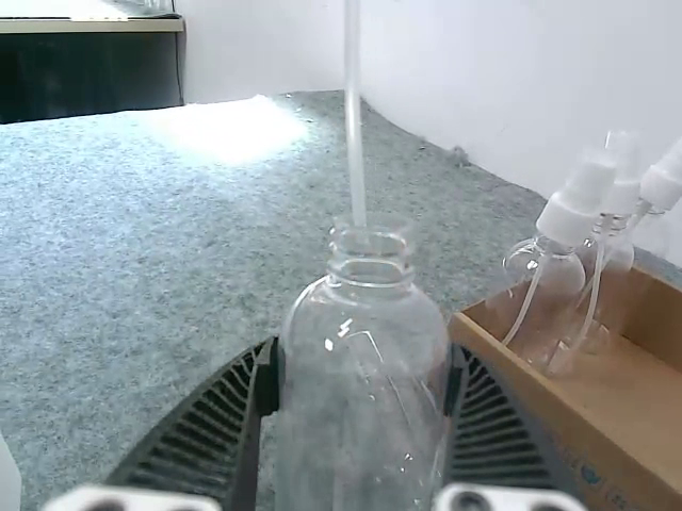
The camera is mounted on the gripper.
Query: From where this photo was taken, how far away is the spot at (133, 136) in millimetres? Digits only.
Result: 518
Query: From where the camera is, is the spot at (122, 317) the more distant one compared to the bottle located at (362, 363)? Reply YES or NO.
Result: YES
Query: Give me the range from the camera to the spot at (537, 104). I need it in millimetres. Digits only.
Result: 549
Query: Verify: the spot at (68, 463) has smaller depth from the camera than the spot at (666, 241). Reply YES or NO.
Result: YES
Query: does the spot at (564, 412) sit closer to the lens than the spot at (322, 397) does
Reply YES or NO.
Result: NO
